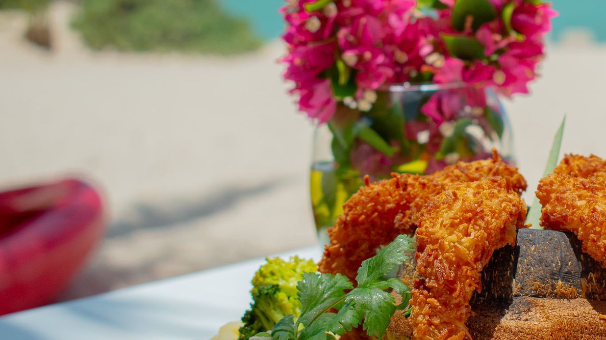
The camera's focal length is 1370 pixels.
<question>what is distance between the cilantro garnish seen at column 348, row 302 and the glass vase seen at column 401, row 139</question>
<answer>Around 24.6 cm, point to point.</answer>
<question>Camera distance of the glass vase seen at column 401, row 139?</question>
<answer>78.2 cm, roughly.</answer>
<question>Is the gap between the camera and the cilantro garnish seen at column 348, row 302 smaller than 30 cm?</question>
<answer>No</answer>
<question>Depth of pixel column 493, row 120 from the viewer?</question>
<answer>Looks like 81.1 cm.</answer>
<question>What's the depth of pixel column 465, row 59 in this frame?</question>
<answer>It's roughly 80.4 cm from the lens.</answer>
<question>What distance separates pixel column 368, row 6 from the camera?</question>
<answer>Maybe 77.5 cm.</answer>
<question>Estimate the distance from the camera to pixel column 422, row 33.</question>
<answer>Maybe 81.2 cm.</answer>
